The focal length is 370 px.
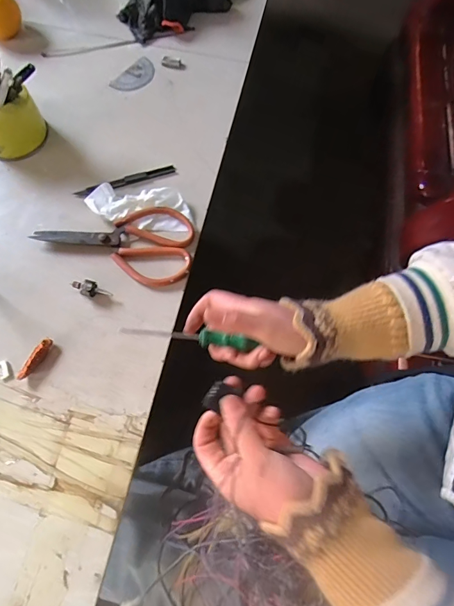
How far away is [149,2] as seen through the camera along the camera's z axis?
544 millimetres

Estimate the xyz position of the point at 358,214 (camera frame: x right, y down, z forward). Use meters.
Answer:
(0.337, -0.227, 0.951)

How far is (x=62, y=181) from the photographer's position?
19.57 inches

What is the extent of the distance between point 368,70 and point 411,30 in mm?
240

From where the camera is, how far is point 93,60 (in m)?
0.56

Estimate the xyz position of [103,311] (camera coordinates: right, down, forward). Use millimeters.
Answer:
(-149, 9, 442)

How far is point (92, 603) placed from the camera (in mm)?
353

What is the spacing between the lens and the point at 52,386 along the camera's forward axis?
0.41 metres

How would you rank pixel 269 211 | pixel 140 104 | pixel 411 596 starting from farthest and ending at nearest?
pixel 269 211
pixel 140 104
pixel 411 596

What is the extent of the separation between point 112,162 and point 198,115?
0.501 feet

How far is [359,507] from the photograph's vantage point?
289mm

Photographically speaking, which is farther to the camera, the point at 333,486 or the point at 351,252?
the point at 351,252

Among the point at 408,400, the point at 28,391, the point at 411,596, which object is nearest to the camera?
the point at 411,596

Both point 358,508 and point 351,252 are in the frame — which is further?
point 351,252

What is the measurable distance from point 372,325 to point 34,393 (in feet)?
1.18

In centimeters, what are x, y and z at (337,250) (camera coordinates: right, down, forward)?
(30.8, -14.7, 103.6)

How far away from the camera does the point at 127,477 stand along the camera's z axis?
387 millimetres

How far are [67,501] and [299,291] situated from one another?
2.821ft

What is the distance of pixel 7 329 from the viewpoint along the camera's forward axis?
428 millimetres

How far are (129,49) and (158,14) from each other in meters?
0.07

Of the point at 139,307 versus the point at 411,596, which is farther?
the point at 139,307

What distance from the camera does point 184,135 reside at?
0.53m

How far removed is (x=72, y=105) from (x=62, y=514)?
525 millimetres
